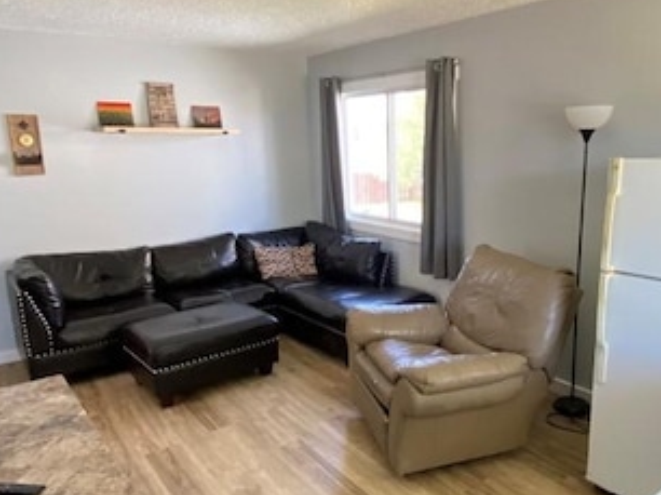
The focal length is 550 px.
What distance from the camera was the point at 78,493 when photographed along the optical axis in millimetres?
1378

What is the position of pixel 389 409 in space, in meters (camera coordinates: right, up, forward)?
(0.31, -0.78, 2.63)

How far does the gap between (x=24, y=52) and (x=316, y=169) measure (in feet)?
8.37

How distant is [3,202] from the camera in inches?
172

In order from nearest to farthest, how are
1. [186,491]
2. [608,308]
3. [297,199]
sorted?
[608,308], [186,491], [297,199]

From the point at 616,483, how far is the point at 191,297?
3.28 m

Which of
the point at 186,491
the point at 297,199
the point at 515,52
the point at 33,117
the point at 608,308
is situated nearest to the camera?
the point at 608,308

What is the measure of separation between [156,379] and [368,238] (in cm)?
216

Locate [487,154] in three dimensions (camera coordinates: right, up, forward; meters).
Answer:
(1.10, 0.63, 3.70)

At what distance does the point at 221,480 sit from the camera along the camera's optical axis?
2736 millimetres

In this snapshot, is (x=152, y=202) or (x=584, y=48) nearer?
(x=584, y=48)

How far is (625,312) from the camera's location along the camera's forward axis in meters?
2.18

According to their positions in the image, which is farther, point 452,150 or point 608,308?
point 452,150

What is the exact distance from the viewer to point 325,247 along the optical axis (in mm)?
4966

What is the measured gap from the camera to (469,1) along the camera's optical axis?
10.7ft

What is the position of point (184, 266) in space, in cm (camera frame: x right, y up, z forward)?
(-116, -17, 477)

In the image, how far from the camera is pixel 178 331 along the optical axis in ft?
11.8

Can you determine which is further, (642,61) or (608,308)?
(642,61)

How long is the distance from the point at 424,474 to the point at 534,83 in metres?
2.38

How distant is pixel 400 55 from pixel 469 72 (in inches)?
30.8

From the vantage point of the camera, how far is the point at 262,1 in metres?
3.28

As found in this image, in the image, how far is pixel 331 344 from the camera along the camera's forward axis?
410 centimetres

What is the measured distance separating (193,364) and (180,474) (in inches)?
33.3
